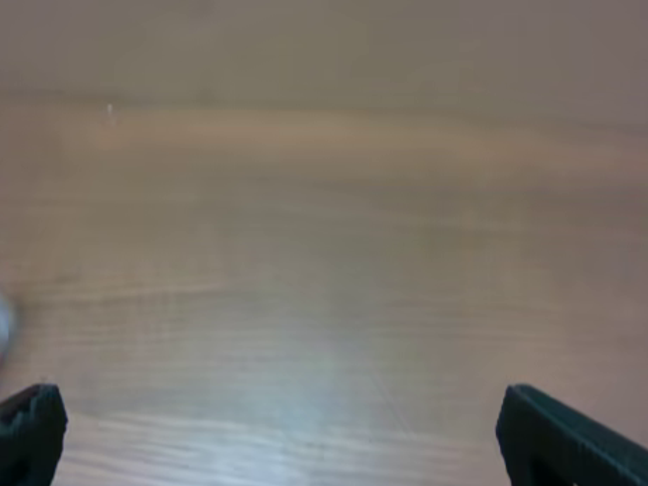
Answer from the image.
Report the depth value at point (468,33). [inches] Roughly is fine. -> That's 20 inches.
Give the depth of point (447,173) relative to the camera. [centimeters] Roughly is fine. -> Roughly 53 centimeters from the viewpoint.
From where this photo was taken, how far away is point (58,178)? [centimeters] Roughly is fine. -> Roughly 48 centimeters.
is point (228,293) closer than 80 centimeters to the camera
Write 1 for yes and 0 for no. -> 1
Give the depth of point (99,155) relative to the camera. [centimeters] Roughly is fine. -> The camera is 50 centimeters from point (99,155).
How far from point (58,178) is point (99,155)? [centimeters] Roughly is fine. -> Roughly 5 centimeters.
